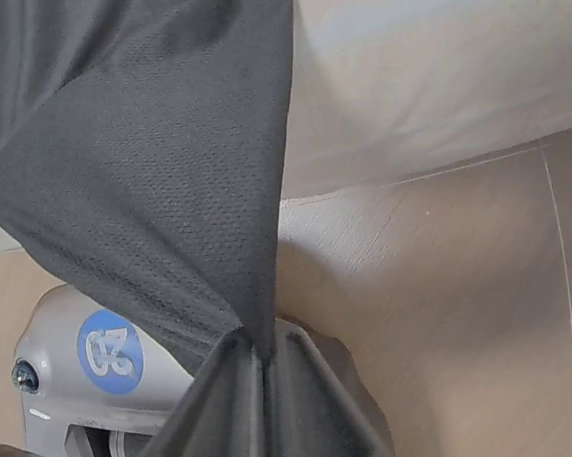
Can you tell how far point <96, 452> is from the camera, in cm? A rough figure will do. I'd say 47 centimetres.
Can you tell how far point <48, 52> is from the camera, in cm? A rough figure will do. I'd say 15 centimetres.
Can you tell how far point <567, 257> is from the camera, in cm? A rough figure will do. I'd say 50 centimetres.
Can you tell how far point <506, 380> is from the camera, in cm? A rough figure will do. I'd say 53 centimetres.
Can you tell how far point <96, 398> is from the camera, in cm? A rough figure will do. I'd say 40 centimetres.
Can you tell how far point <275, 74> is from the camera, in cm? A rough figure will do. I'd say 13 centimetres.
